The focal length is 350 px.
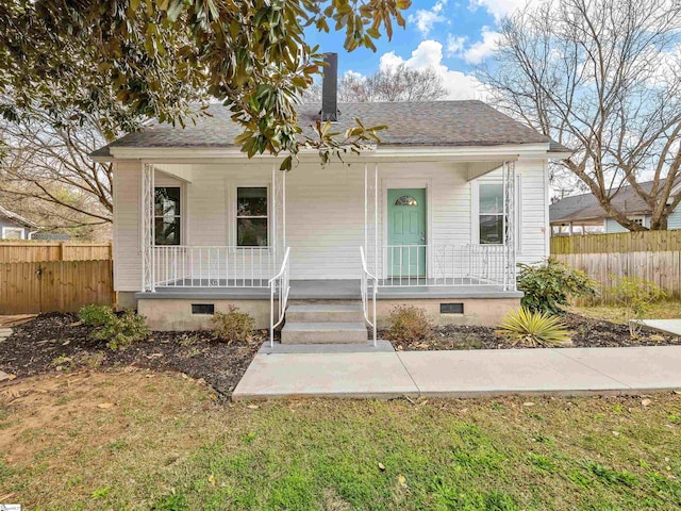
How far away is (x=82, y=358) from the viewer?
465 cm

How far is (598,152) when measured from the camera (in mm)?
11867

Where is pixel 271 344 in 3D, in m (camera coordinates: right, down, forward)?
(-0.96, 1.24, 4.92)

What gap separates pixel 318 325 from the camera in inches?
211

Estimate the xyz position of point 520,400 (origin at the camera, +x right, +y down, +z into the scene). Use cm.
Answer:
(168, 136, 329)

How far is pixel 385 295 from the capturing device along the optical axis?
587 centimetres

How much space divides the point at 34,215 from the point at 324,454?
57.5ft

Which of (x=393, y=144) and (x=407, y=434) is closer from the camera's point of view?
(x=407, y=434)

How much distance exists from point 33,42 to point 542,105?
46.3 ft

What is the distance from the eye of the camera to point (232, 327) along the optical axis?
5250mm

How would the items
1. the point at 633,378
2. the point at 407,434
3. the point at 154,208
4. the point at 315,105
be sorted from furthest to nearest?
the point at 315,105
the point at 154,208
the point at 633,378
the point at 407,434

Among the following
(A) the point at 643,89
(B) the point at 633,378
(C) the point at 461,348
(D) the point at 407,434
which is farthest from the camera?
(A) the point at 643,89

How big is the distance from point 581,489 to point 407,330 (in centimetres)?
321

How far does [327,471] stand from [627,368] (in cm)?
373

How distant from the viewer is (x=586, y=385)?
3484 mm

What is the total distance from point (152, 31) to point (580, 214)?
23711 mm

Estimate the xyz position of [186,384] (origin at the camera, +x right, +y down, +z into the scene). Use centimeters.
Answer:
(-164, 138, 377)

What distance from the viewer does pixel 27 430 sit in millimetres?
2844

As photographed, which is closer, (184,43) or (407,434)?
(407,434)

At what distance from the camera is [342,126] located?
7.80 metres

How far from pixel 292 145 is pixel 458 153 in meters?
4.03

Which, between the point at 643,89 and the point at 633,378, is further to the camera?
the point at 643,89

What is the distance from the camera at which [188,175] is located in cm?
741
